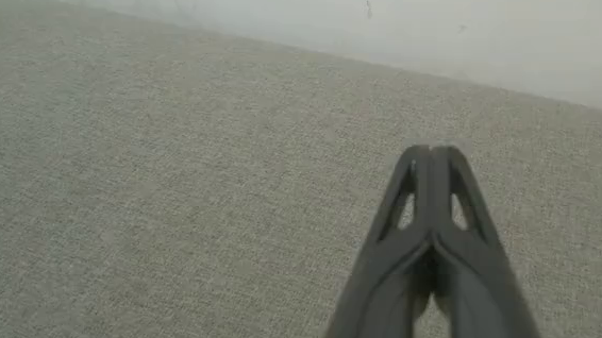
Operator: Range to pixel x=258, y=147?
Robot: 359 millimeters
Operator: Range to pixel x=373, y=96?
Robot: 410 millimeters
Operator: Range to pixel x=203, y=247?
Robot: 299 millimeters
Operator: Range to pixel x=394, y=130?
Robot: 370 millimeters
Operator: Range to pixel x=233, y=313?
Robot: 268 millimeters
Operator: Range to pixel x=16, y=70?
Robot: 462 millimeters
